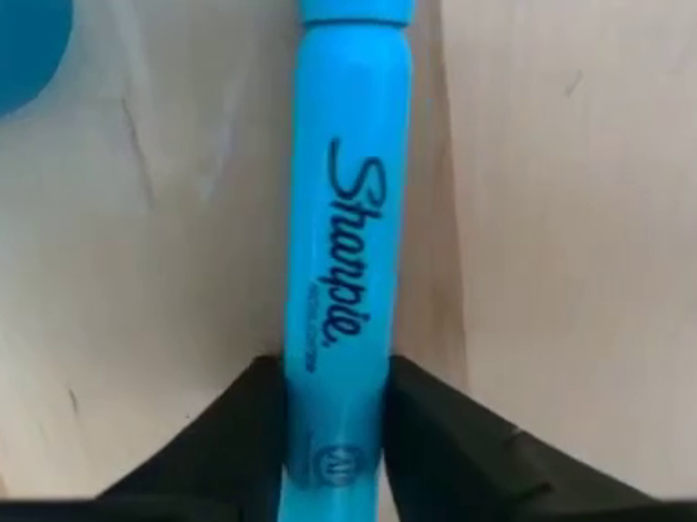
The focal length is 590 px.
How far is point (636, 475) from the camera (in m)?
0.12
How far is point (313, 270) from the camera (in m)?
0.09
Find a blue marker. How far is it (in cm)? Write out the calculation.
Pixel: (348, 264)
Endpoints: (288, 271), (395, 275)
Span in the image = √((395 - 288)² + (275 - 271)²) = 107 px
Real span ≈ 1.6 cm
Distance from the camera = focal length · real span / span in the image = 590 · 1.6 / 107 = 8.8 cm
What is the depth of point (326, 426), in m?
0.09
